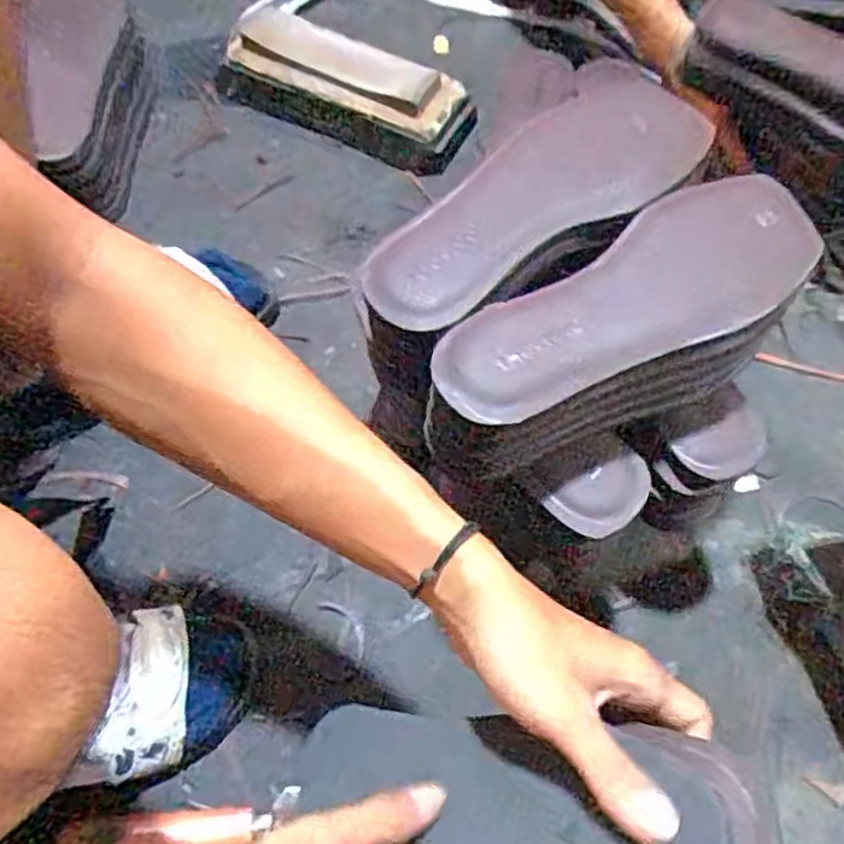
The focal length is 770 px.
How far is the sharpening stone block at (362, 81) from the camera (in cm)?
78.2
